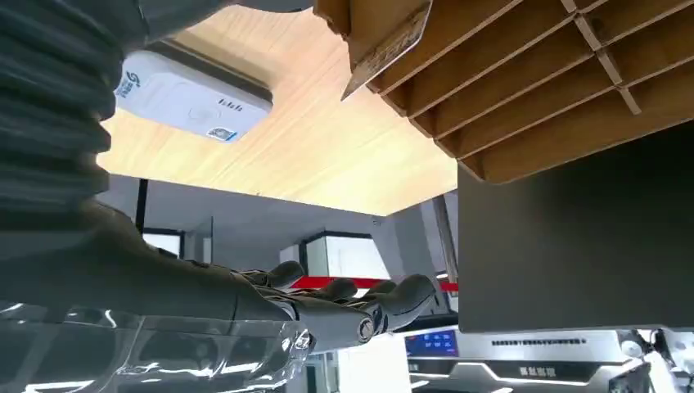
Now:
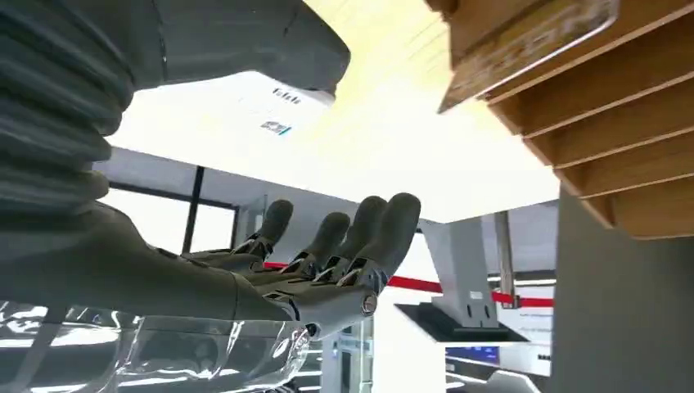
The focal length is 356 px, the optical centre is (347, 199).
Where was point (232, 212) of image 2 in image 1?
[177, 238]
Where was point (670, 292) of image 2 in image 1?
[527, 223]
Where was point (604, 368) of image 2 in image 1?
[492, 286]
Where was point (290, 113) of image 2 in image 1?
[234, 120]
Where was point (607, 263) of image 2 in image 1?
[490, 211]
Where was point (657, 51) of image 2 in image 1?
[474, 54]
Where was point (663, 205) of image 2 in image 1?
[508, 159]
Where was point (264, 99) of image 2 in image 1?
[211, 108]
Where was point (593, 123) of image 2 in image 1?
[454, 104]
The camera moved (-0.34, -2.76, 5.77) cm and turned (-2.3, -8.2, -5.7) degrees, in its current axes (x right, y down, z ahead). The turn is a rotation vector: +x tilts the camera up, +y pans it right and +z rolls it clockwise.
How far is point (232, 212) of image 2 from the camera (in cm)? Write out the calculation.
In image 1: (177, 238)
Lens distortion: small
Corrected for the turn = (177, 238) rotated by (2.3, 8.2, 5.7) degrees = (234, 208)
Disparity in y = 208 − 212 = -4 px, too small to triangulate
Estimated depth ≈ 340.9 cm
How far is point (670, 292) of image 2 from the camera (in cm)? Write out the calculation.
In image 1: (527, 223)
Lens distortion: small
Corrected for the turn = (527, 223) rotated by (2.3, 8.2, 5.7) degrees = (593, 232)
Disparity in x = 593 − 670 = -77 px
Pixels from centre = 593 − 347 = 246 px
Depth = (focal length × move right − pixels from centre × move ahead) ÷ disparity = (356 × (-0.34) − 246 × 5.77) ÷ (-77) = (-121.04 − 1419.42) ÷ (-77) = -1540.46 ÷ (-77) = 20.0 cm
